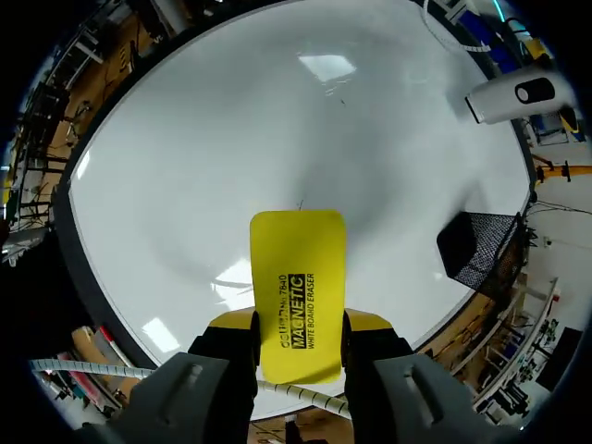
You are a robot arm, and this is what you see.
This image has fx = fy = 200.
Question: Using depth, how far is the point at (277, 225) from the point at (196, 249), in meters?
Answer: 0.143 m

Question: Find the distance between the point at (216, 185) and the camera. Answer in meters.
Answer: 0.183 m

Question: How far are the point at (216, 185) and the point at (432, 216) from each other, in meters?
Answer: 0.248 m

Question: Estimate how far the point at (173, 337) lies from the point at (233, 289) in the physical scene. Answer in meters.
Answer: 0.137 m

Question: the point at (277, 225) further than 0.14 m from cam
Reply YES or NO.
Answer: NO

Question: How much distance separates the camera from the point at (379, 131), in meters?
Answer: 0.186 m

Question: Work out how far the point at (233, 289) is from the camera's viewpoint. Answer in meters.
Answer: 0.194 m

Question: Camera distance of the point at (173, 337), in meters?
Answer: 0.197 m

